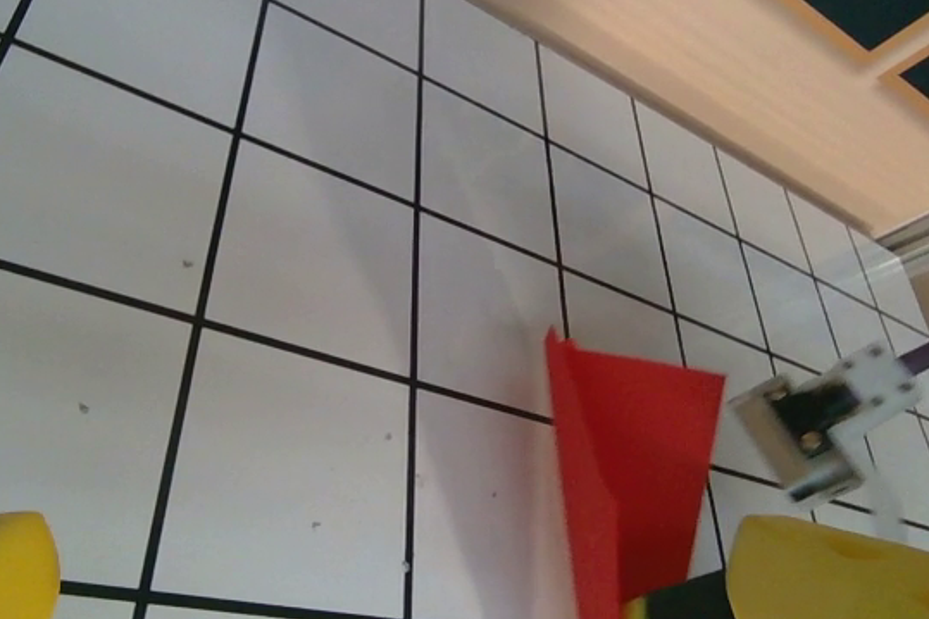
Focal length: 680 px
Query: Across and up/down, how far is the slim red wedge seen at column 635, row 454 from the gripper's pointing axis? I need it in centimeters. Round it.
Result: 10 centimeters right and 11 centimeters down
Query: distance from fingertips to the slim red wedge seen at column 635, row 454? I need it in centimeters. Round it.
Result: 22 centimeters
